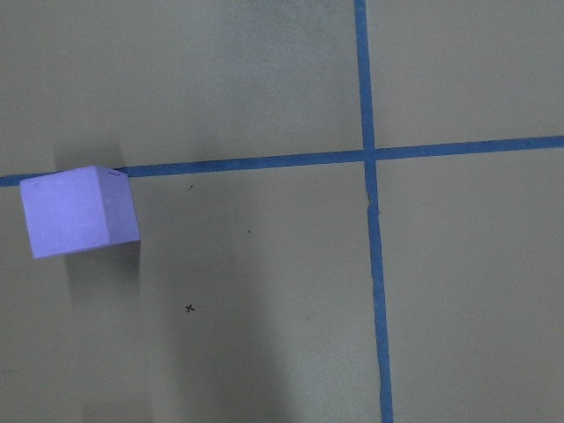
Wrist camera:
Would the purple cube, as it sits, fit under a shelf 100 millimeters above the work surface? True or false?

true

